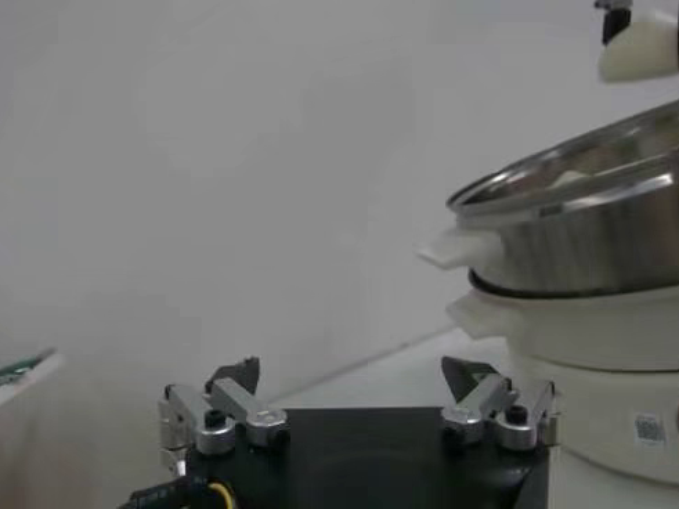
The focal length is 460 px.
[request] Please report the distance between the lens and the spot at pixel x=244, y=85.
[A] 33.2 centimetres [B] 64.5 centimetres
[reply] B
[request] From the viewpoint of this shot, is the spot at pixel x=483, y=322 under 20 centimetres away?
[A] No [B] Yes
[reply] A
[request] What's the distance from my viewpoint to the spot at pixel x=152, y=44?
[A] 63.0 centimetres [B] 39.9 centimetres
[reply] A
[request] If you measured from the camera, would the spot at pixel x=480, y=487 or the spot at pixel x=311, y=295 be closer?
[A] the spot at pixel x=311, y=295 [B] the spot at pixel x=480, y=487
[reply] B
[request] How much depth separates the spot at pixel x=627, y=197 from the spot at pixel x=68, y=43?
[A] 63.1 centimetres [B] 37.1 centimetres
[reply] B
